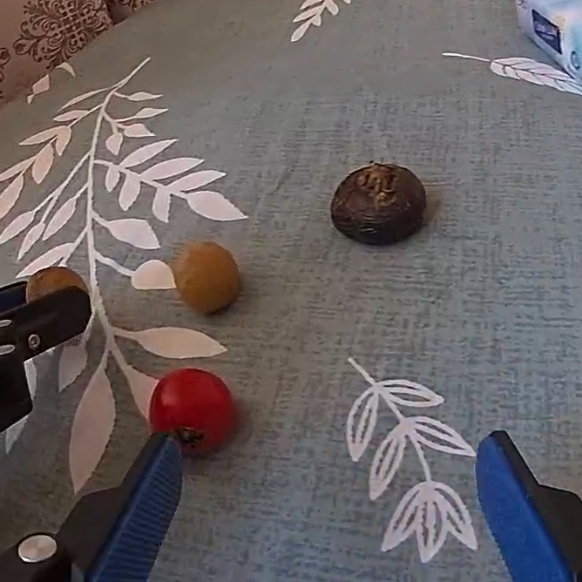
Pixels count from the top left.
Q: What's the grasp width for the small brown kiwi near (206,271)? Answer in a sentence.
A: The true width of the small brown kiwi near (206,271) is 2.5 cm.
